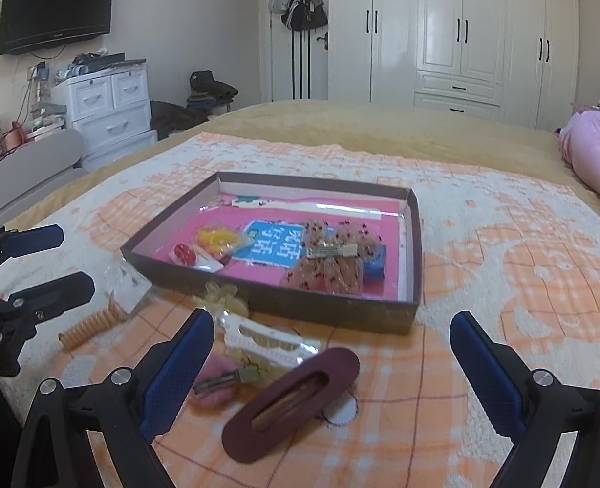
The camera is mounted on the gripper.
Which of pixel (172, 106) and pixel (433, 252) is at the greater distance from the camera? pixel (172, 106)
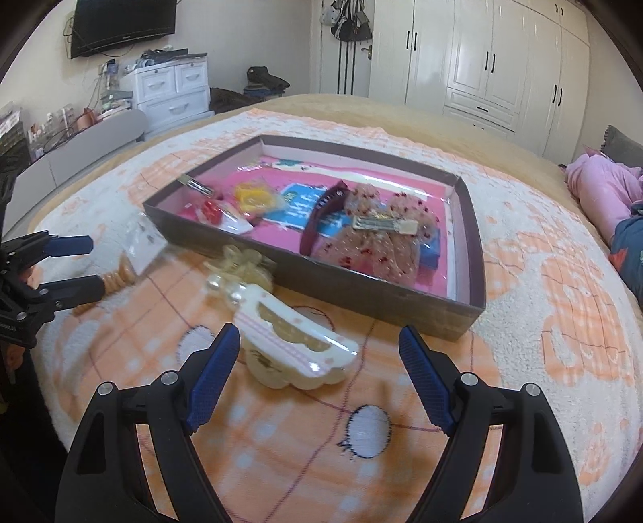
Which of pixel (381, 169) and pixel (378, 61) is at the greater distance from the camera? pixel (378, 61)
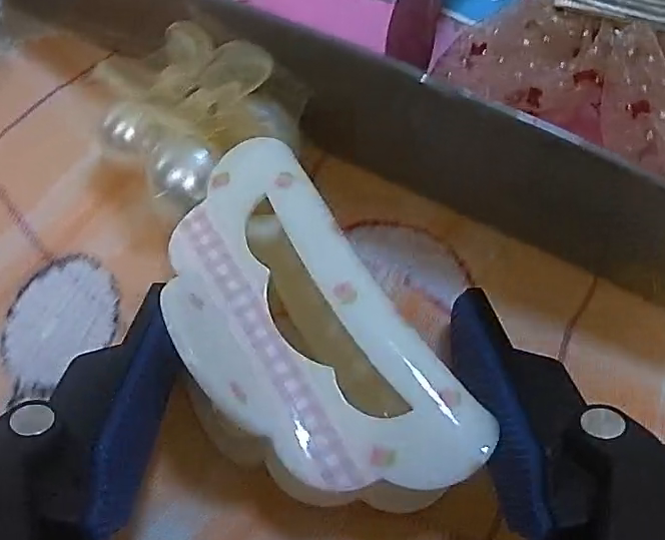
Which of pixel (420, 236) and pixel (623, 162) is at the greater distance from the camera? pixel (420, 236)
